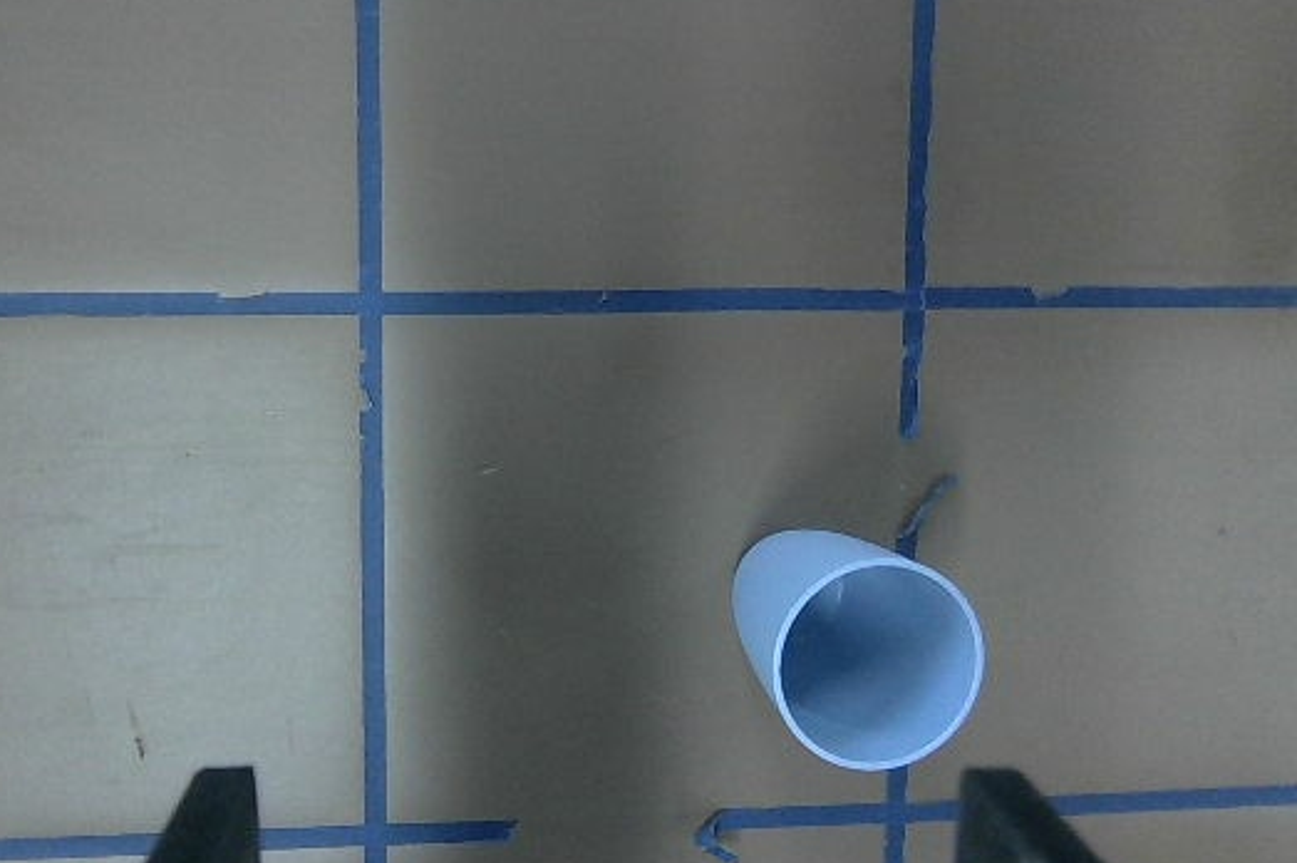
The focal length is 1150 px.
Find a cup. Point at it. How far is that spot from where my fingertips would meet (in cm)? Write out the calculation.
Where the fingertips would meet: at (599, 795), depth: about 16.0 cm
Cup: at (864, 641), depth: about 49.9 cm
Ahead = object depth - fingertip depth = 49.9 - 16.0 = 33.9 cm
Right of the fingertips: about 14.0 cm
Down from the fingertips: about 5.6 cm
Distance = sqrt(ahead^2 + right^2 + down^2) = sqrt(33.9^2 + 14.0^2 + 5.6^2) = 37.1 cm
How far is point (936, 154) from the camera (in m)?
0.51
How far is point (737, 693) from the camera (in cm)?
52.6
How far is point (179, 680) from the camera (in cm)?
50.6
